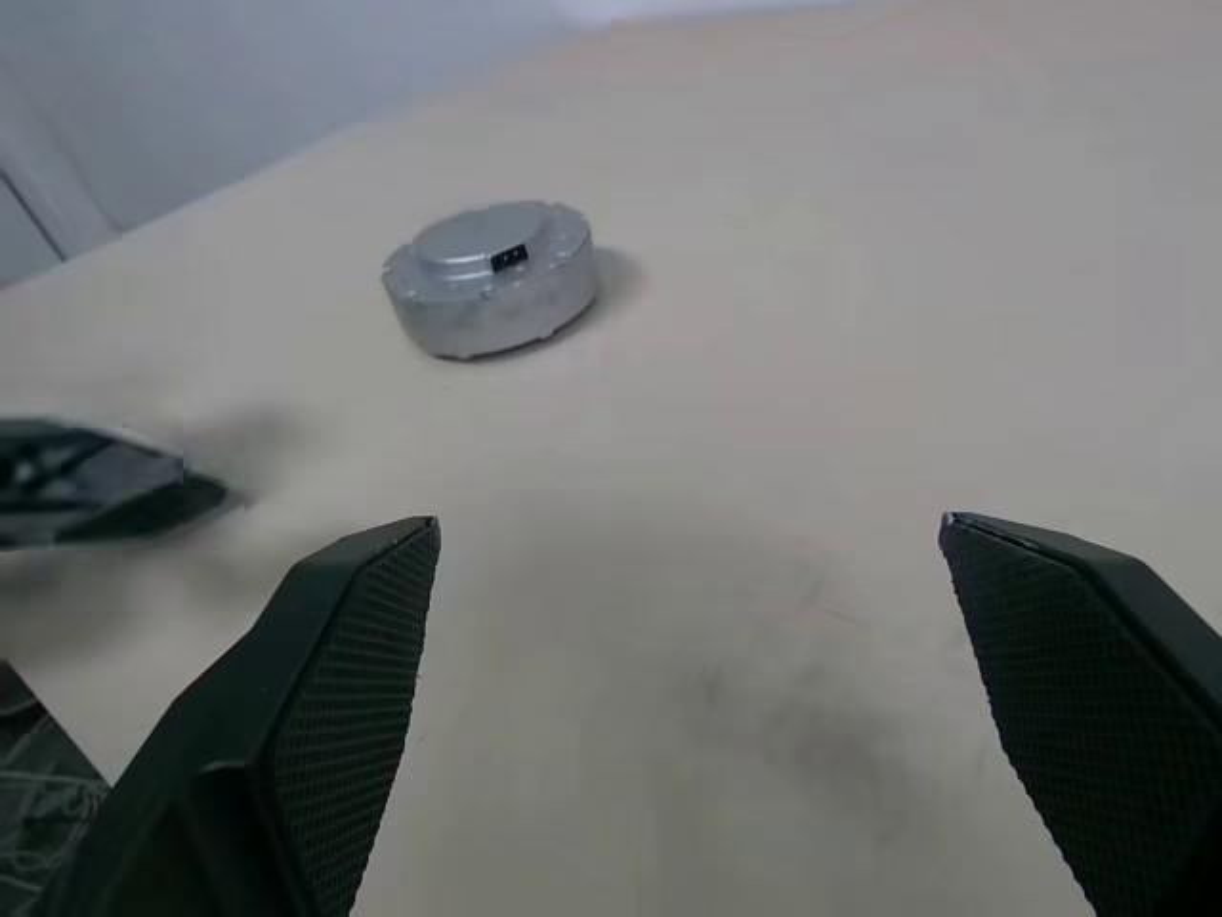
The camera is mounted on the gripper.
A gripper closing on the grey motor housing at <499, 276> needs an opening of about 3.3in.
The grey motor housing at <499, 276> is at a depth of 11.8in.
